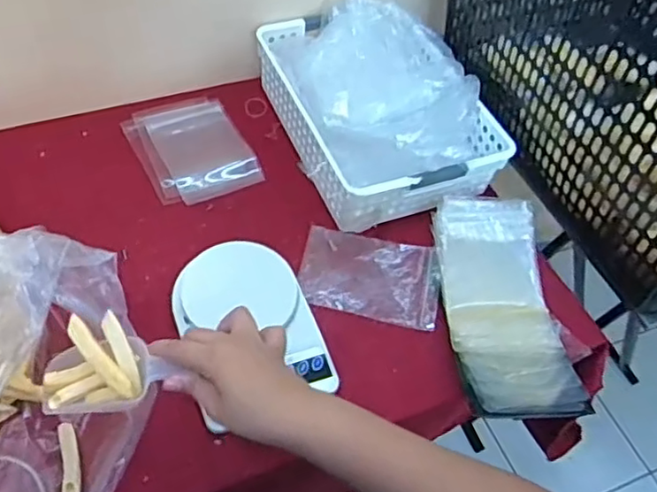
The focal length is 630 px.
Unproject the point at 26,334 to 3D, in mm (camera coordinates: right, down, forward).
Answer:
(-234, 69, 471)

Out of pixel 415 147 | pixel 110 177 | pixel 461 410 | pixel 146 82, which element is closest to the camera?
pixel 461 410

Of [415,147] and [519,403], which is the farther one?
[415,147]

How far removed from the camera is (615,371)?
166.5cm

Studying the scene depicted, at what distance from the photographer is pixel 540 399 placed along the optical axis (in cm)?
59.5

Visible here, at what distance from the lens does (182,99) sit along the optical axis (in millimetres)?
823

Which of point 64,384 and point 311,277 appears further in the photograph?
point 311,277

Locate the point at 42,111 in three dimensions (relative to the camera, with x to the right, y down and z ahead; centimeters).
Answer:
(-36.5, -17.1, 77.5)

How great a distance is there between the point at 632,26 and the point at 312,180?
0.35m

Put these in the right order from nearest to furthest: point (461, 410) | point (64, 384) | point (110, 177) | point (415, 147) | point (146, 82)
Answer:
point (64, 384)
point (461, 410)
point (415, 147)
point (110, 177)
point (146, 82)

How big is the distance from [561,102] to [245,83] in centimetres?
40.5

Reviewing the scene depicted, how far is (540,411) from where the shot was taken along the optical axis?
1.934 feet

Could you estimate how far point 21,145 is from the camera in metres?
0.75

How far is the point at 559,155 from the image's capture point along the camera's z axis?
2.284 ft

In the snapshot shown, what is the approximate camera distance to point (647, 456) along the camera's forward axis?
1.57 meters

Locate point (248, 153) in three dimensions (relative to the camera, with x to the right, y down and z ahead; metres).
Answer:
(-0.100, -0.114, 0.764)

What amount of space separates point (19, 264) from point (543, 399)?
1.566 ft

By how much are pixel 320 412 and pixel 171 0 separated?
0.58 m

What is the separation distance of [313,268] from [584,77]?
328 millimetres

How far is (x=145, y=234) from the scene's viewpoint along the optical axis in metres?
0.69

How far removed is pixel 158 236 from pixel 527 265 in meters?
0.41

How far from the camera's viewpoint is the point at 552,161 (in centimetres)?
71.0
